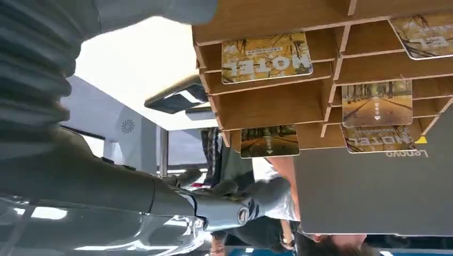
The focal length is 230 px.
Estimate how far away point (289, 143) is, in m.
0.219
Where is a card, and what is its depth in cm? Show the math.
Position in the image: (269, 57)
Endpoints: (222, 62), (309, 52)
Apparent size = √((309 - 222)² + (62 - 52)²) = 88 px
Real size ≈ 5.5 cm
Distance = focal length · real size / apparent size = 230 · 5.5 / 88 = 14.4 cm
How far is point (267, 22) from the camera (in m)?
0.155
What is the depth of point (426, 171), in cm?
33.6
